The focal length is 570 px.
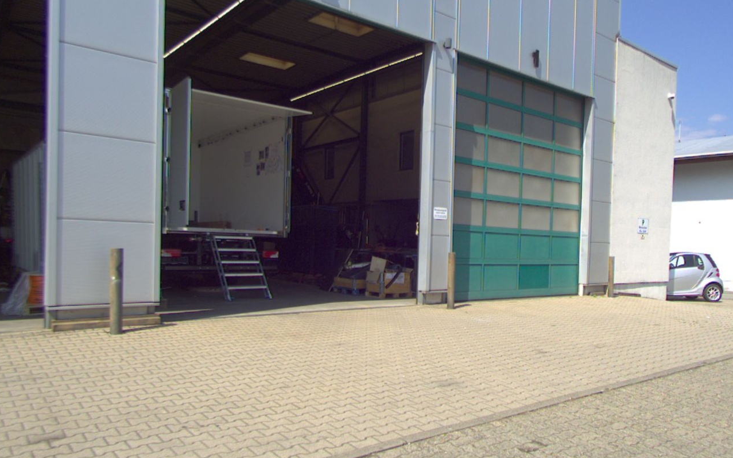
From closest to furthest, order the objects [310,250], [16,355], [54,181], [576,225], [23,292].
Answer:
1. [16,355]
2. [54,181]
3. [23,292]
4. [576,225]
5. [310,250]

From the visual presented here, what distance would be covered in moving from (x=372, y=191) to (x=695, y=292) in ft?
39.8

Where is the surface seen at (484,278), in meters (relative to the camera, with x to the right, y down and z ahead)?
(2.49, 0.99, 11.75)

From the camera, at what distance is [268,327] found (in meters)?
7.89

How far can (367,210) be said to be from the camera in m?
23.0

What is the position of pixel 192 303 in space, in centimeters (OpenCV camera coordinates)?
(-298, 126, 1012)

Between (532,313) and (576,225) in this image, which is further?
(576,225)

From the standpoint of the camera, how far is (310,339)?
719 centimetres

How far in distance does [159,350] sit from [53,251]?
1874 millimetres

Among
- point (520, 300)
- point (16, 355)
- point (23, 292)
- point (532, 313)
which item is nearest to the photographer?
point (16, 355)

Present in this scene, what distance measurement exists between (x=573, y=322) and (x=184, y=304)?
22.0 ft

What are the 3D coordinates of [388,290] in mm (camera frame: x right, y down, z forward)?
(465, 1228, 11746)

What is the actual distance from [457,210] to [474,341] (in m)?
4.27

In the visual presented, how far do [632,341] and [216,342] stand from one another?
228 inches

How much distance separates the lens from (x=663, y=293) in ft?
51.9

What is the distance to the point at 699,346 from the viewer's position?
7818 mm

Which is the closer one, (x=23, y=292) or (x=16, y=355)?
(x=16, y=355)

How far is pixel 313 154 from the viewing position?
2664 centimetres

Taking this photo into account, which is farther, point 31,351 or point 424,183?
point 424,183

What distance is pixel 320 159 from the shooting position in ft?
85.8

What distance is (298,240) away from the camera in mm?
15308

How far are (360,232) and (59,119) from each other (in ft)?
53.3

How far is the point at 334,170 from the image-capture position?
2507 cm
